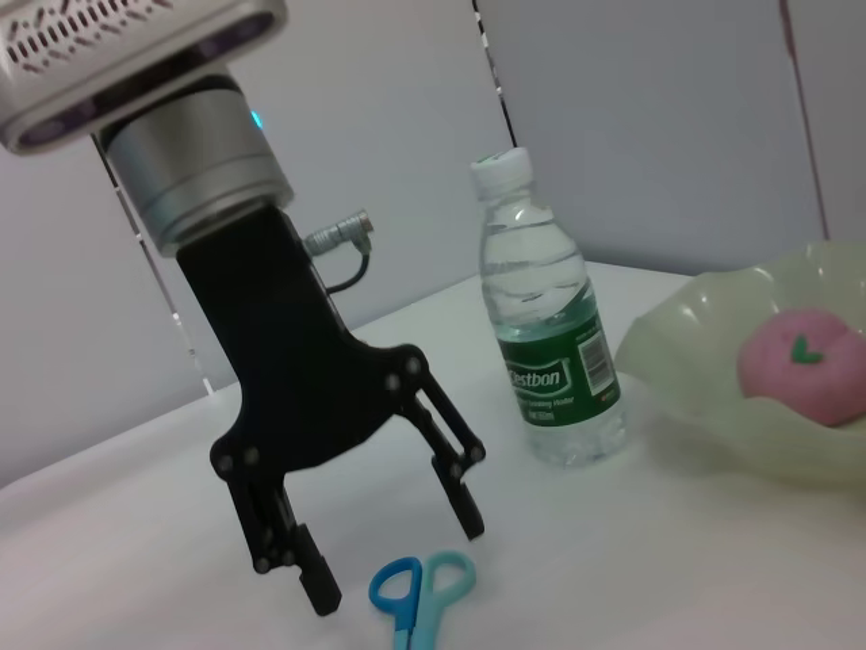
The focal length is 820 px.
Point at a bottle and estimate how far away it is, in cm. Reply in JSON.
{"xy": [548, 332], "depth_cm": 43.6}
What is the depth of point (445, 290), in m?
0.90
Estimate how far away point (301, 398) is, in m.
0.30
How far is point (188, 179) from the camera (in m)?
0.28
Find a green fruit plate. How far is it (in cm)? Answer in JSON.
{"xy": [704, 367], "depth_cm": 48.2}
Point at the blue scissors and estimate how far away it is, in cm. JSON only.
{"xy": [416, 593], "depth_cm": 39.3}
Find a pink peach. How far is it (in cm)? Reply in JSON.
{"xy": [805, 363], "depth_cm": 41.5}
